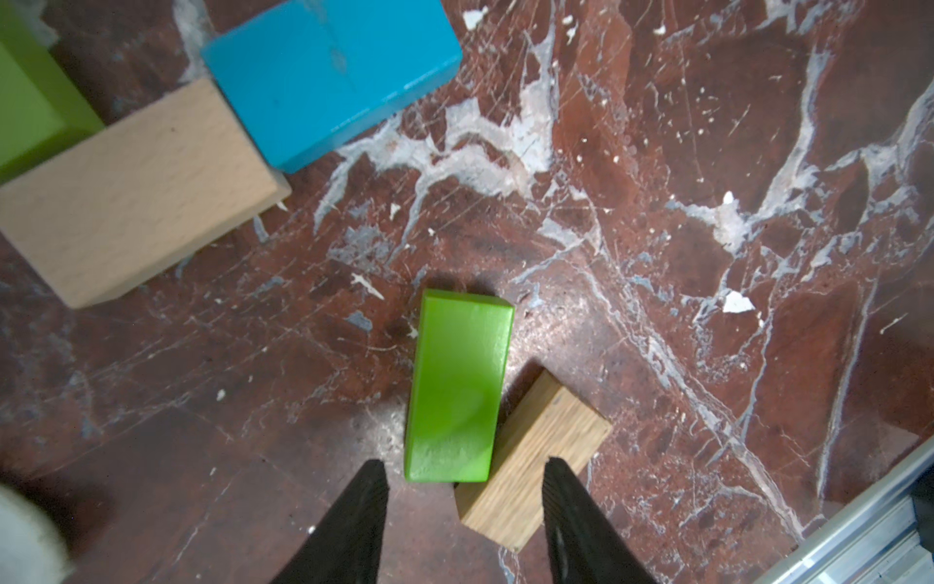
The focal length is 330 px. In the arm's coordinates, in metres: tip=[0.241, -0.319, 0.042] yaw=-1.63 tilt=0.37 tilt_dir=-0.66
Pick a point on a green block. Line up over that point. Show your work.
Green block: at (457, 384)
Spot straight below the gripper: (454, 440)
Gap right in the picture ≈ 0.001 m
Gap up in the picture ≈ 0.019 m
Picture right, in the arm's axes = (cos(yaw), sin(yaw)) = (cos(-1.63), sin(-1.63)) = (-0.059, -0.998)
Picture up, in the arm's axes = (-sin(yaw), cos(yaw)) = (0.998, -0.059)
Move = gap right · picture right + gap up · picture up = 0.001 · (-0.059, -0.998) + 0.019 · (0.998, -0.059) = (0.019, -0.002) m
Goal = tip + move = (0.241, -0.319) + (0.019, -0.002) = (0.260, -0.321) m
Length of the move = √(0.019² + (-0.002)²) = 0.019 m
Lined up already (within 0.02 m)? 0.019 < 0.02, so yes
